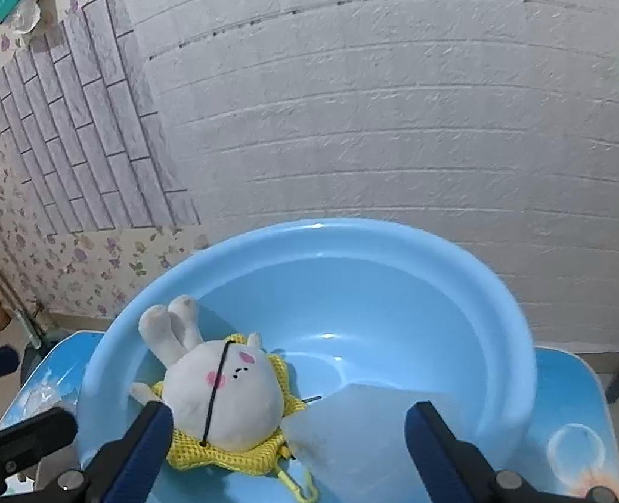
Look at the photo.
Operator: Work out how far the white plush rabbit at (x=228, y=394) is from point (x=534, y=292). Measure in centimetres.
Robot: 72 cm.
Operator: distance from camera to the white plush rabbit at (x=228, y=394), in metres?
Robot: 0.20 m.
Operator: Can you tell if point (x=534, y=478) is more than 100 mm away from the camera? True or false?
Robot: True.
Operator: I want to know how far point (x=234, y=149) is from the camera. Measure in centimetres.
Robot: 70 cm.
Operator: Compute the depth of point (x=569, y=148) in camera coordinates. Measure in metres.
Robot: 0.50 m.
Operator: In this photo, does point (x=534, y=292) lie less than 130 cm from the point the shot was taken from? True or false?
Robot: True.
